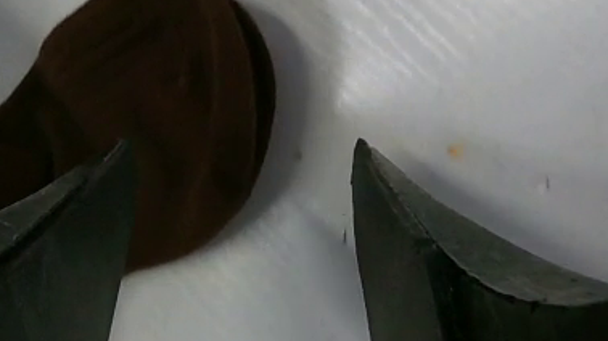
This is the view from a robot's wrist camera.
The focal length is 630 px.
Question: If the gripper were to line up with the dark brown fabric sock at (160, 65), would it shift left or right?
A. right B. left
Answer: B

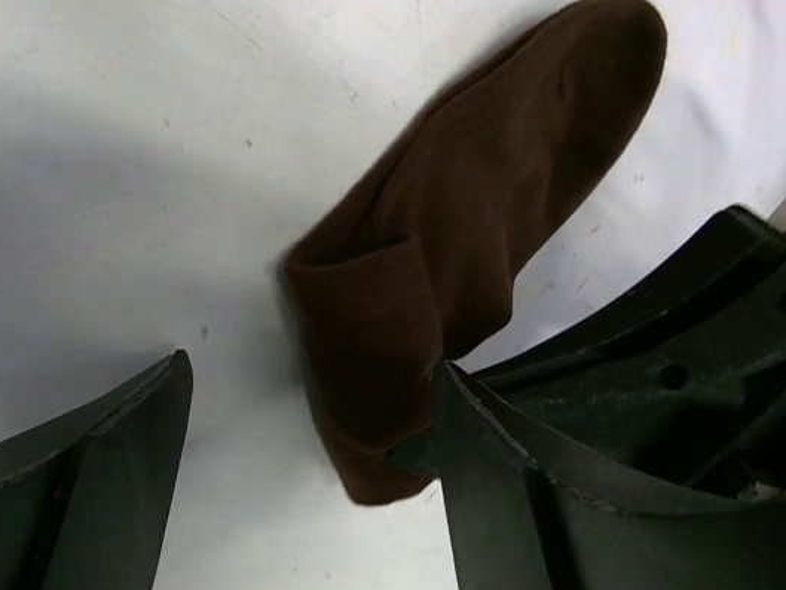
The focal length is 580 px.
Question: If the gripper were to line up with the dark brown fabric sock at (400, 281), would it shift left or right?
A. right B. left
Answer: A

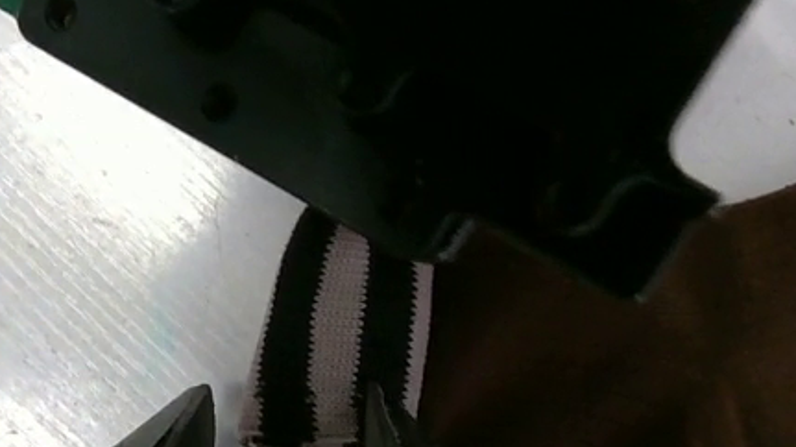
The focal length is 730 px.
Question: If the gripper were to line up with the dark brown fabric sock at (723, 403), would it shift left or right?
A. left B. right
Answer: B

